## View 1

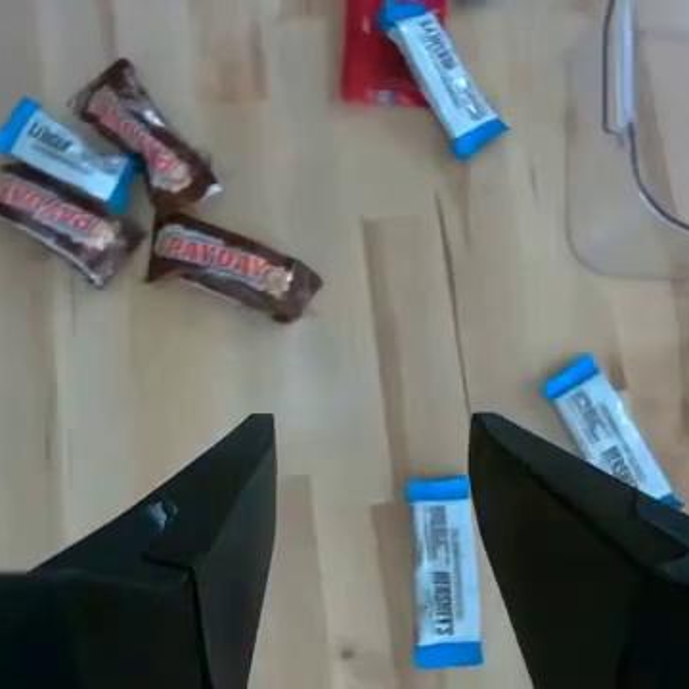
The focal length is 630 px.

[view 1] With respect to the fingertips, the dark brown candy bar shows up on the left side of the frame.
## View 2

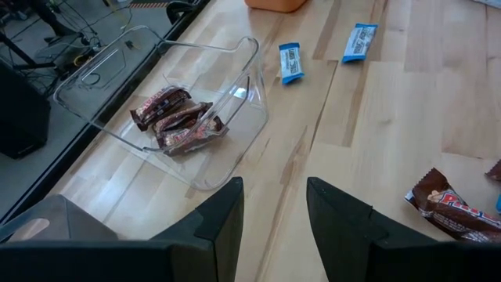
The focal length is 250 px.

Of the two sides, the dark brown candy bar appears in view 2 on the right.
